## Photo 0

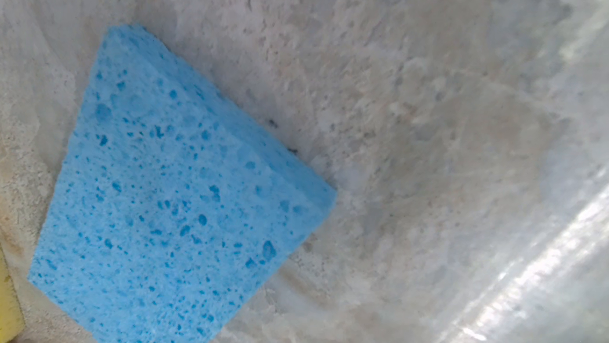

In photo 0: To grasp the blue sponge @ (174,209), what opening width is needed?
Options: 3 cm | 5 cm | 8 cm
8 cm
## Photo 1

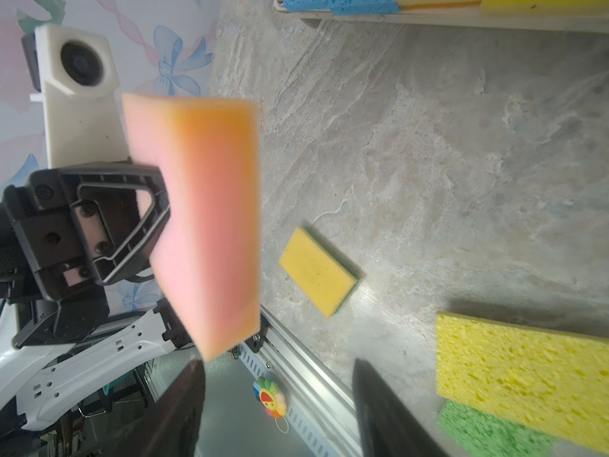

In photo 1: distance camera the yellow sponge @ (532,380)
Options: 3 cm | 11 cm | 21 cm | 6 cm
21 cm
